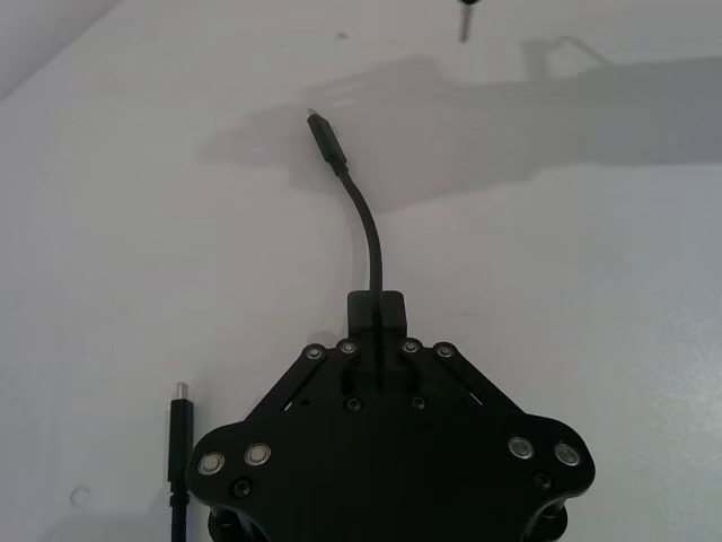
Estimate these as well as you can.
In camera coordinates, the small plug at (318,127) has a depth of 26.3 centimetres.
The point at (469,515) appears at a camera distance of 9.0 centimetres.
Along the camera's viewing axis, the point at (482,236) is 22.2 centimetres out.
